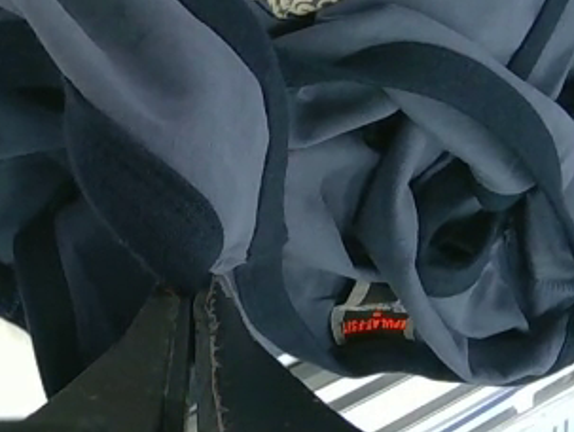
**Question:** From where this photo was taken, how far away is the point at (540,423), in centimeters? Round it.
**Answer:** Close to 45 centimeters.

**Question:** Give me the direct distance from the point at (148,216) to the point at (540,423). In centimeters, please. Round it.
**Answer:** Around 38 centimeters.

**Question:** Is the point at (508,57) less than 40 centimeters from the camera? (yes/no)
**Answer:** yes

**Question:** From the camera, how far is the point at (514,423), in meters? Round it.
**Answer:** I'd estimate 0.44 meters.

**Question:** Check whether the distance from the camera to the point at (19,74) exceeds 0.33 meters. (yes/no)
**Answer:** no

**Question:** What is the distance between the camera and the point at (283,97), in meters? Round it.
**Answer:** Its depth is about 0.16 meters.

